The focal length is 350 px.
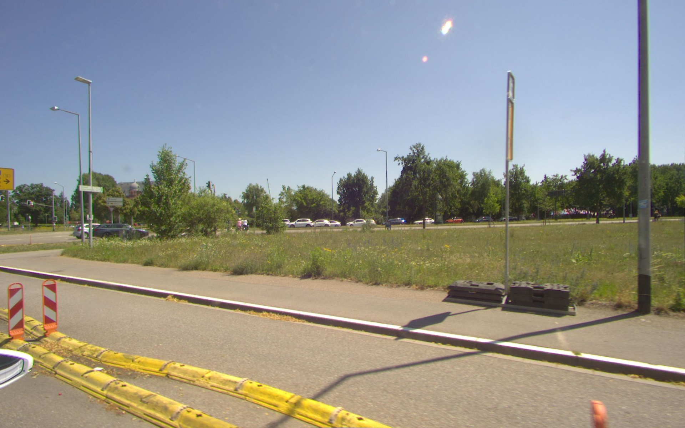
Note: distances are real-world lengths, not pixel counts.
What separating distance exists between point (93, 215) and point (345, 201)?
5831 cm

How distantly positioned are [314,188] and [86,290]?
6390cm

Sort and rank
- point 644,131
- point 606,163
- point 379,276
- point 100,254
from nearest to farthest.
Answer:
point 644,131, point 379,276, point 100,254, point 606,163

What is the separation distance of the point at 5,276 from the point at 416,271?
12.5 m

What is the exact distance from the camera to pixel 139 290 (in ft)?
26.1

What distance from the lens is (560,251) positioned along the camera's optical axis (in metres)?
14.3

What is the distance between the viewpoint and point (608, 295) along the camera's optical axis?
5.77 m

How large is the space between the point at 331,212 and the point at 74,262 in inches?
2363

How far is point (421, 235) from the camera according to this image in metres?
28.2

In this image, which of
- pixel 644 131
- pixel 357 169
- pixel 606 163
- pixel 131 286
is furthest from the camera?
pixel 357 169

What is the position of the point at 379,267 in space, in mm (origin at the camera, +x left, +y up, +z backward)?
(-815, -1003, -7762)

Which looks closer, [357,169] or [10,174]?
[10,174]

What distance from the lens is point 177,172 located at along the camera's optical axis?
79.7 ft

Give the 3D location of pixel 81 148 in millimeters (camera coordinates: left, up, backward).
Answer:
(20163, 5362, -26961)

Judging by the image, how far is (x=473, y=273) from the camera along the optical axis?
8.15m

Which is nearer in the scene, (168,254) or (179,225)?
(168,254)

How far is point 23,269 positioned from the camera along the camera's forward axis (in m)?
11.7

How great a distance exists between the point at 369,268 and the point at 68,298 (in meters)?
6.48

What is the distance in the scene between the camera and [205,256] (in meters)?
10.7

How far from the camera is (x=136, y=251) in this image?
564 inches

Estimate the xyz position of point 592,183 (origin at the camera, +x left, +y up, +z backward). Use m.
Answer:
(-37.35, 5.36, -52.33)

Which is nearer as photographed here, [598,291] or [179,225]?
[598,291]

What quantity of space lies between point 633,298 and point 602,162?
189 ft
